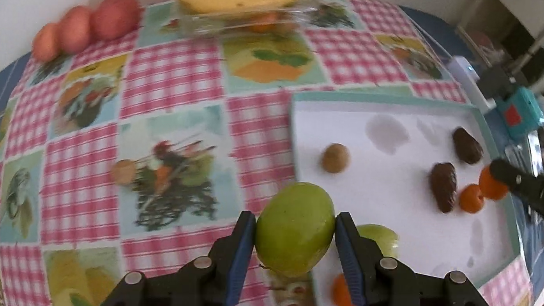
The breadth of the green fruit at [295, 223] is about 3.6 centimetres.
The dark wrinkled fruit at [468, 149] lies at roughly 24.8 centimetres from the camera.
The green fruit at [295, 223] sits 10.2 centimetres from the camera.
